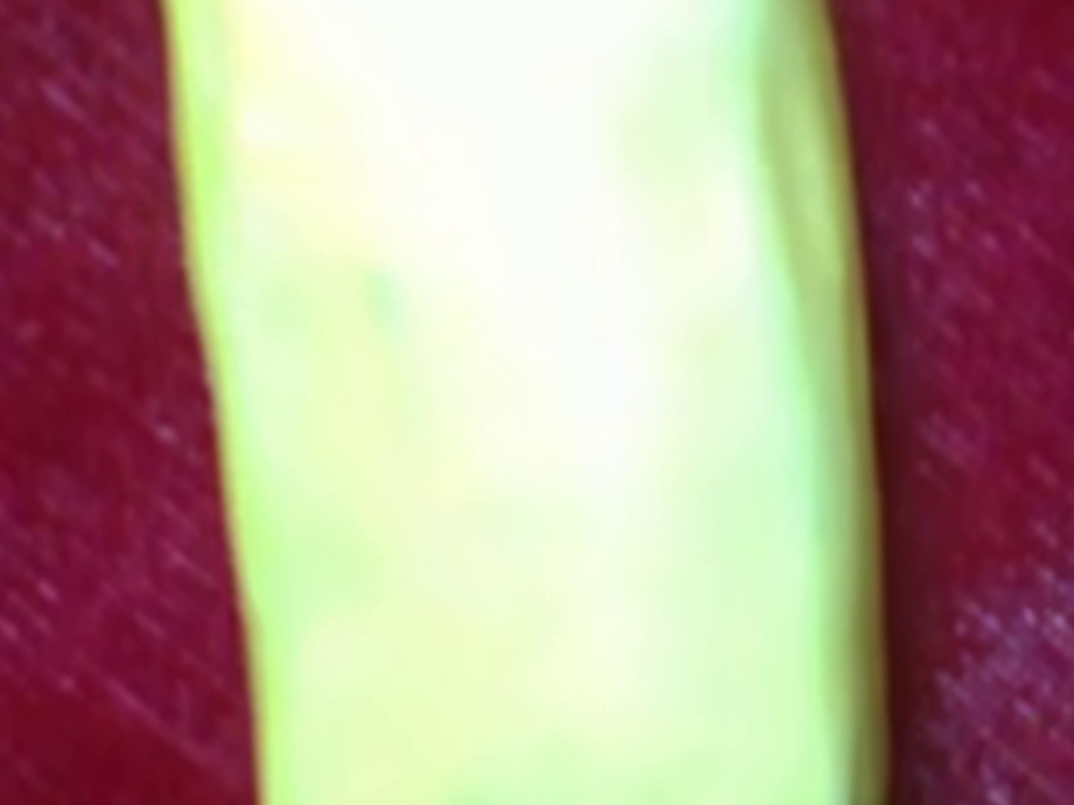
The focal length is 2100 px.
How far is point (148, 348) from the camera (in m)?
0.13
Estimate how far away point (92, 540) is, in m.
0.14
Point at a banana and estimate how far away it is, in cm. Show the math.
Location: (540, 474)
Endpoints: (223, 462), (867, 399)
Apparent span = √((867 - 223)² + (462 - 399)²) = 647 px
True span ≈ 3.2 cm
Distance = focal length · true span / apparent span = 2100 · 3.2 / 647 = 10.4 cm
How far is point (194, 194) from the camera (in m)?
0.10
